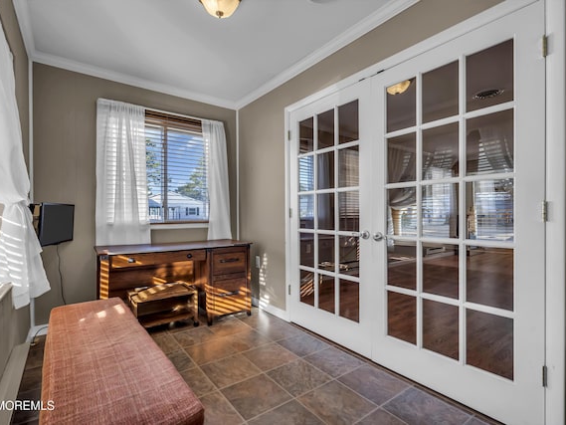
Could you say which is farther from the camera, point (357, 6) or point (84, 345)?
point (357, 6)

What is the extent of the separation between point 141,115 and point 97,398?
276cm

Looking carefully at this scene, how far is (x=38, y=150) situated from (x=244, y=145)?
6.72 ft

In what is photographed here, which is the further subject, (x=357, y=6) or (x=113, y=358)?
(x=357, y=6)

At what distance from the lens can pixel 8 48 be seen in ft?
5.62

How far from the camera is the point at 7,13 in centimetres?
180

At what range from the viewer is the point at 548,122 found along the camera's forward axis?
1.43 m

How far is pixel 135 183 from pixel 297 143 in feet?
5.58

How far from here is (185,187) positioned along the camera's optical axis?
11.2 feet

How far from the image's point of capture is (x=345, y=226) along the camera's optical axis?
7.99 ft

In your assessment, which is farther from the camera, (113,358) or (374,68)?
(374,68)

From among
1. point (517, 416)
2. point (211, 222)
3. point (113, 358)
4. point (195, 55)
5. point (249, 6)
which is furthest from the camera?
point (211, 222)

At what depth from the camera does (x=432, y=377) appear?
1.86m

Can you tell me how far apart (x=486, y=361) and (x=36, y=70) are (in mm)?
4038

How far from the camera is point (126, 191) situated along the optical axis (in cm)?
293

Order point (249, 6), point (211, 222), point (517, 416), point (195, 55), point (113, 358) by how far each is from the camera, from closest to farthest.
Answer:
point (113, 358) → point (517, 416) → point (249, 6) → point (195, 55) → point (211, 222)

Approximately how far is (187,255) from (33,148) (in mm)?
1640

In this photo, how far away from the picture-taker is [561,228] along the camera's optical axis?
4.57 feet

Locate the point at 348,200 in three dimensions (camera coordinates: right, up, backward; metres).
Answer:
(0.53, 0.10, -2.41)

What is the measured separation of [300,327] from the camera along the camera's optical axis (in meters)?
2.83

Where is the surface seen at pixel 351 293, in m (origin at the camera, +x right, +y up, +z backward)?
(0.54, -0.64, -2.38)

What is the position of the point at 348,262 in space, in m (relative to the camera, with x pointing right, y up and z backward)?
(0.53, -0.40, -2.41)

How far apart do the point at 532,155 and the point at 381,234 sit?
3.07ft
